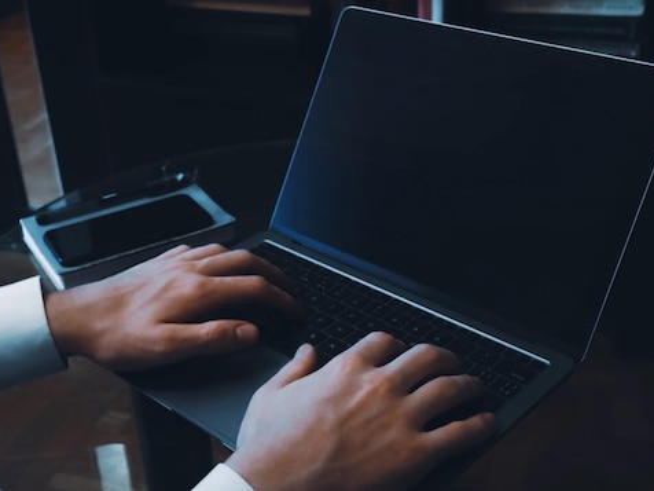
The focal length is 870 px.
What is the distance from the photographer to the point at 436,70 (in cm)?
79

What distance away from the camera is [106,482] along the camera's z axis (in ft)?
2.49

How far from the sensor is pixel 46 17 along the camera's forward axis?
5.34 feet

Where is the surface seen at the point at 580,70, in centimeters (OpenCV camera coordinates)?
(20, -14, 70)

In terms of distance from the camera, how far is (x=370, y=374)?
0.61 metres

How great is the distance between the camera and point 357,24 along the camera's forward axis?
841 mm

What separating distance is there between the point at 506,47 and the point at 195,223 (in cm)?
37

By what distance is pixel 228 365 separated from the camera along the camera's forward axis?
686 millimetres

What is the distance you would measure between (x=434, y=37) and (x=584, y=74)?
149 mm

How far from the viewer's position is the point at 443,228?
0.77 m

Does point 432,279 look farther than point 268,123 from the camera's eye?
No

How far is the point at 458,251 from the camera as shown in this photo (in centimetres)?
76

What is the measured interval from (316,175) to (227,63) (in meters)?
0.87

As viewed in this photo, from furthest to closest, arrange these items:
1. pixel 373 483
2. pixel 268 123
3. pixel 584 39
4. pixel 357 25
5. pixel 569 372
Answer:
pixel 268 123, pixel 584 39, pixel 357 25, pixel 569 372, pixel 373 483

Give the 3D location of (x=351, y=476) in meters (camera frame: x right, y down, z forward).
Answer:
(0.02, 0.15, 0.55)

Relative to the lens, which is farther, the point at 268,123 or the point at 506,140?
the point at 268,123

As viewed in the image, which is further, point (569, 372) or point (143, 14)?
point (143, 14)

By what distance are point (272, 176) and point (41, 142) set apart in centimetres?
145

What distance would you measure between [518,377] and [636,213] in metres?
0.15

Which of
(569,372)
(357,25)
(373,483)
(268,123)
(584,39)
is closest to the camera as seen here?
(373,483)

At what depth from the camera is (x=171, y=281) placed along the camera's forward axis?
0.72 m

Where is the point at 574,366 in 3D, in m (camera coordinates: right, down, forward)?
(0.19, 0.09, 0.68)

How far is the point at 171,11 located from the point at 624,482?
3.93 ft
